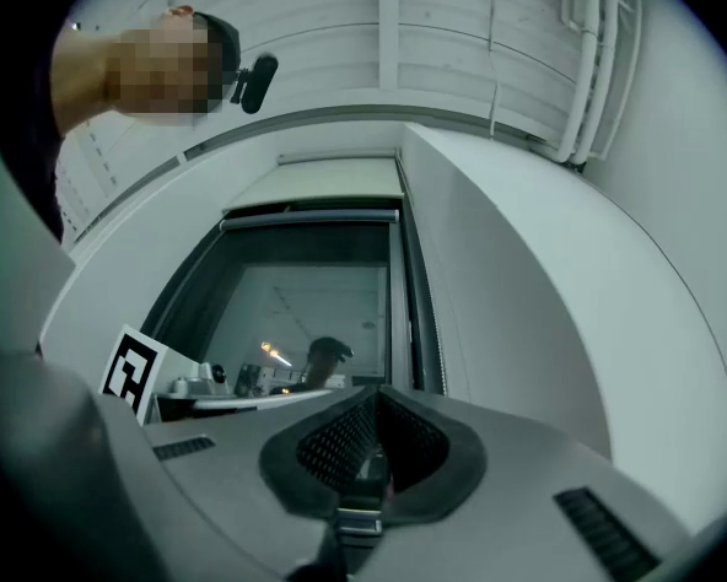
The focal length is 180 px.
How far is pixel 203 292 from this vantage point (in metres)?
0.467

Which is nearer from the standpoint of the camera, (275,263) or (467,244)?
(467,244)

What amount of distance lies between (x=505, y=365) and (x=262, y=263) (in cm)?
60.5

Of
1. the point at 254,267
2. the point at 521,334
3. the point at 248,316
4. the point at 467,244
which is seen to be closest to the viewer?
the point at 521,334

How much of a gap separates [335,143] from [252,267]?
945 mm

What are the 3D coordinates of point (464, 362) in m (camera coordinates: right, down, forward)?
(0.129, 0.093, 0.209)

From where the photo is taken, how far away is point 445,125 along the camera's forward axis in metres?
0.949

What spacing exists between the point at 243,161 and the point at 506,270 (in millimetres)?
1106

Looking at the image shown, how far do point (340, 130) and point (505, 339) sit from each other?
1287 millimetres

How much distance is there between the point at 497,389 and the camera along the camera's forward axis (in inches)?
5.29

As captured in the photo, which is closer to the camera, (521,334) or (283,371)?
(521,334)

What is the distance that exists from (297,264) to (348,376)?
339mm

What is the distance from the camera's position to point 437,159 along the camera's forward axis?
0.980 ft

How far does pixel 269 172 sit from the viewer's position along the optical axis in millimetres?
920

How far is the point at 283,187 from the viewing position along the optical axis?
73.7 centimetres

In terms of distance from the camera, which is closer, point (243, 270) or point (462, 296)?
point (462, 296)

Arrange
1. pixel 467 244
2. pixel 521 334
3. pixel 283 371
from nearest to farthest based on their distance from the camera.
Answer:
pixel 521 334 → pixel 467 244 → pixel 283 371

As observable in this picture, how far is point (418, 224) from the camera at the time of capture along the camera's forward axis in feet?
1.715

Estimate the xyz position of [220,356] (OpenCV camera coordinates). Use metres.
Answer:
(-0.325, 0.148, 0.354)

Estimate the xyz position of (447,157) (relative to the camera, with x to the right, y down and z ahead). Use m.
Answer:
(0.135, -0.220, 0.247)

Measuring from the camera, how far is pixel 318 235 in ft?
1.940

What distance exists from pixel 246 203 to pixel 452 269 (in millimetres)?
817

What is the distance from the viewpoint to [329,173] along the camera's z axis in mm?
809
